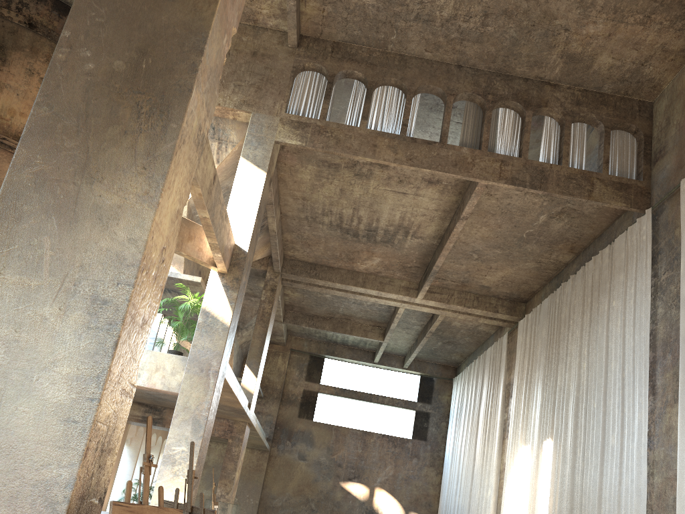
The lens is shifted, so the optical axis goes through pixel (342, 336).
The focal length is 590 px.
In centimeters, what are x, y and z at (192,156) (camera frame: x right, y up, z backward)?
(-120, 144, -470)

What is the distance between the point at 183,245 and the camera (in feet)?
35.1

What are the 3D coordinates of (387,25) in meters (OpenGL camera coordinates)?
(0.95, 6.53, -12.36)

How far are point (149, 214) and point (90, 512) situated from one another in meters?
2.06

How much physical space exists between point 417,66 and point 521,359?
9.39 m

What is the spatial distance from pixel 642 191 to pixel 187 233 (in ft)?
30.8

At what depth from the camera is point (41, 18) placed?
623 cm

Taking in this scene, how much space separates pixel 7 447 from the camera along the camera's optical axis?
361cm

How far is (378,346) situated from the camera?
2651 centimetres

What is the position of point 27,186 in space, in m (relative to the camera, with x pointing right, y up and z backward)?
(-2.21, 1.05, -4.11)

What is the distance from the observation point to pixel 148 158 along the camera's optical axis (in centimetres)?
423

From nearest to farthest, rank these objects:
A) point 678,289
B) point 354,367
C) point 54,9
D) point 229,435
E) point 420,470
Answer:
point 54,9 < point 678,289 < point 229,435 < point 420,470 < point 354,367

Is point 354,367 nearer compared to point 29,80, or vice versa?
point 29,80

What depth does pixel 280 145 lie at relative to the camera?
13.3m

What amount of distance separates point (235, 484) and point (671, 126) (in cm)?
1435

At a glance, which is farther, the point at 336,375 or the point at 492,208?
the point at 336,375

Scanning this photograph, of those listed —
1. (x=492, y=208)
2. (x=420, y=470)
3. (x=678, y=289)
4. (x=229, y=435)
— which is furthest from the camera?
(x=420, y=470)

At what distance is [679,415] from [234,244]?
8433 millimetres

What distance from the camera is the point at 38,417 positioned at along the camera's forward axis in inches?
145

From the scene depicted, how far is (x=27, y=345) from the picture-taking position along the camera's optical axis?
3.80 meters

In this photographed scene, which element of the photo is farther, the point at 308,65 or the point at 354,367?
the point at 354,367

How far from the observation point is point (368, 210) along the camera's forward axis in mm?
15440

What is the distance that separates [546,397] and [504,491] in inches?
142
